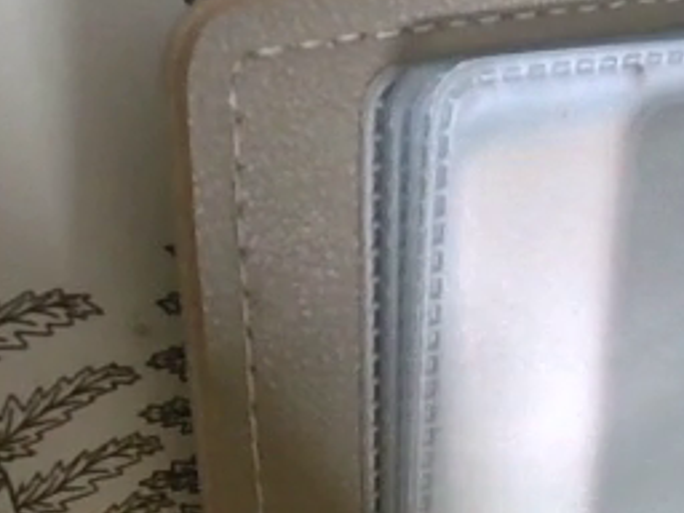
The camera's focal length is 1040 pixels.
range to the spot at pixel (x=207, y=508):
78 mm
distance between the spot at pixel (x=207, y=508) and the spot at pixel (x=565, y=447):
30 mm
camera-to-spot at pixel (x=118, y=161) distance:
72 mm
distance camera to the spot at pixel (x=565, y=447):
86 mm
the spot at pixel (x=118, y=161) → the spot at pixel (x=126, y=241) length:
6 mm
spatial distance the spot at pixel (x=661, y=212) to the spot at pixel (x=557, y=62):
16 mm
